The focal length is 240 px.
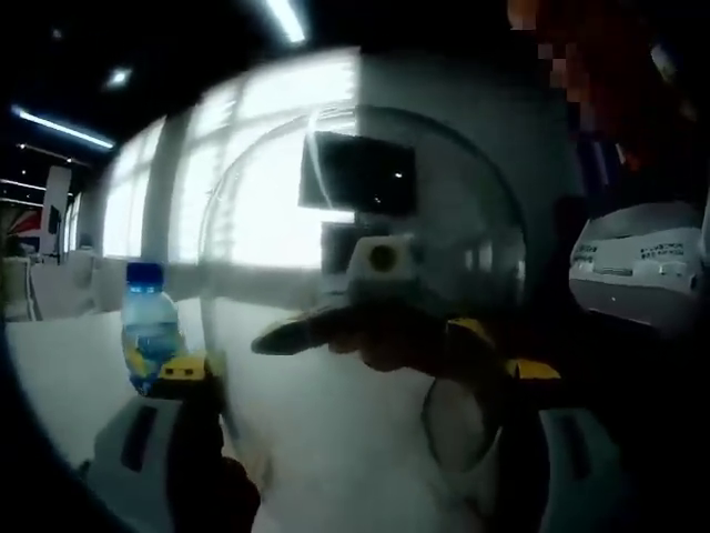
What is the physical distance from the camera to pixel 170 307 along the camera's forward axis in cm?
15.7
